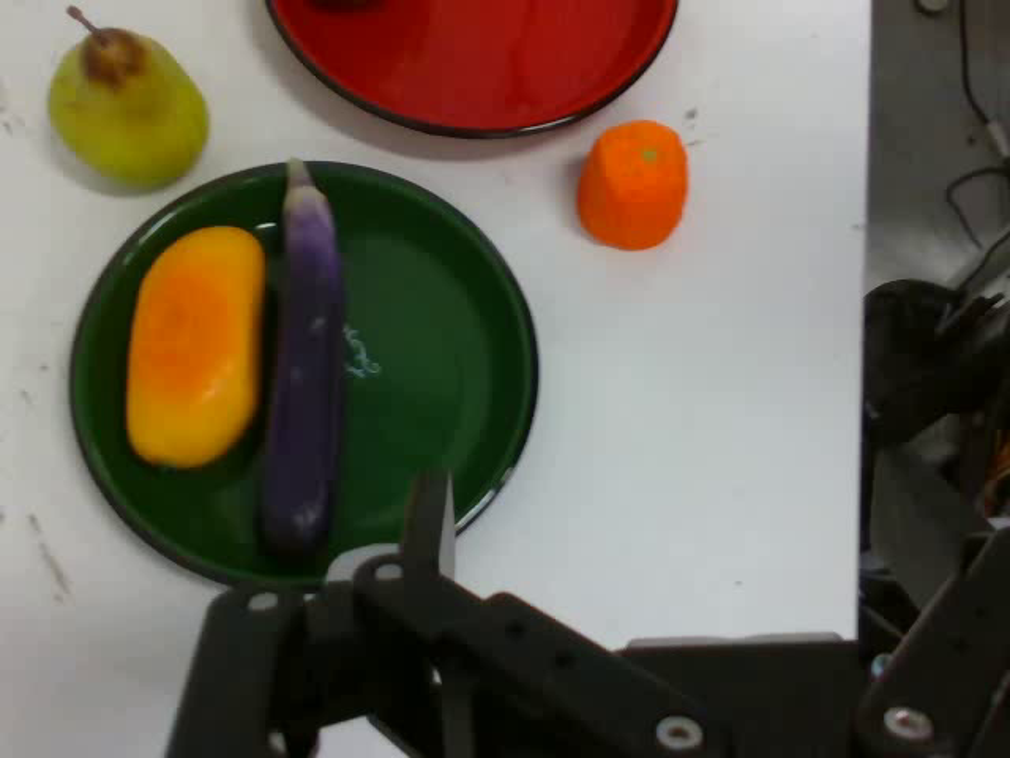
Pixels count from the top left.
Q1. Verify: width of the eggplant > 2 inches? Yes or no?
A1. No.

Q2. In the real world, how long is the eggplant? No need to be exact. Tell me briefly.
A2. In the real world, the longest dimension of the eggplant is about 7 inches.

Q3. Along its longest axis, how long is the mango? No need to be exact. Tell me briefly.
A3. From one end to the other, the mango is roughly 5 inches.

